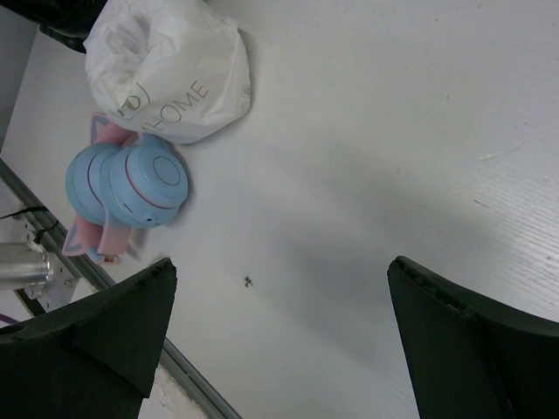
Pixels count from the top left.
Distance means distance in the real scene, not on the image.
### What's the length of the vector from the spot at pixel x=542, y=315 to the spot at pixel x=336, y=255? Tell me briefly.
Around 143mm, point to point.

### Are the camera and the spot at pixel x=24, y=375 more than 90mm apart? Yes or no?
no

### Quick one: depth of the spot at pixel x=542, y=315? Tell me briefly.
Around 215mm.

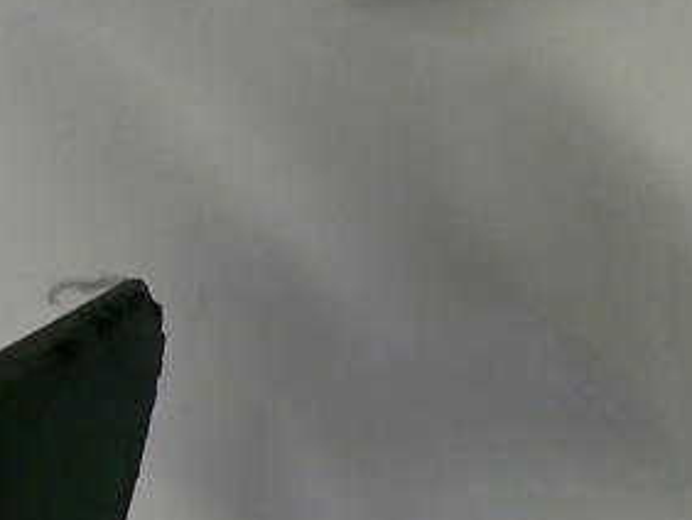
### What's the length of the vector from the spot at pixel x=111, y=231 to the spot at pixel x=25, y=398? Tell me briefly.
Around 164mm, point to point.

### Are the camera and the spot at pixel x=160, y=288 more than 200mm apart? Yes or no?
yes

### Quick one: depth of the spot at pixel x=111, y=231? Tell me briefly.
Around 270mm.

